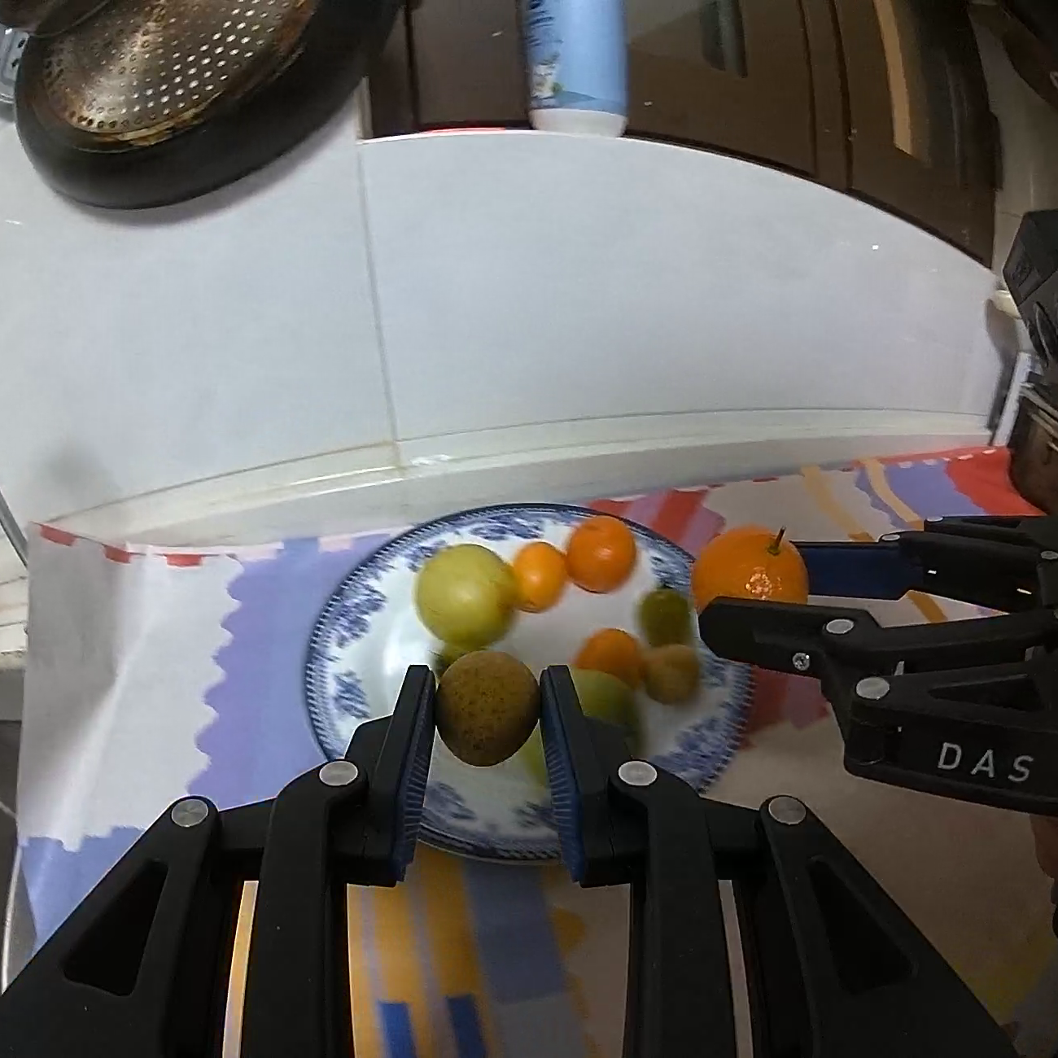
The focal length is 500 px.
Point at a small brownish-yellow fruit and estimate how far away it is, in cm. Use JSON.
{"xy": [485, 710], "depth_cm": 10.9}
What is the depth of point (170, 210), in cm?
18.2
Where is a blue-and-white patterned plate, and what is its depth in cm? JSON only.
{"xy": [368, 633], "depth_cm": 24.9}
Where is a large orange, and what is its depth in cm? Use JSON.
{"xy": [747, 560], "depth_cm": 14.4}
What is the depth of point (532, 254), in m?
0.24
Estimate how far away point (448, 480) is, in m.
0.31
